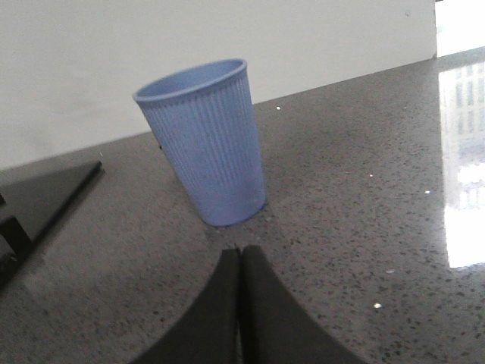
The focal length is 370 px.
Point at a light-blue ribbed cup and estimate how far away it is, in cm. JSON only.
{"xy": [198, 110], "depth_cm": 23.2}
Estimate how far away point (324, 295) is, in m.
0.20
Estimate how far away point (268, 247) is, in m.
0.25
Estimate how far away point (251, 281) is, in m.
0.09
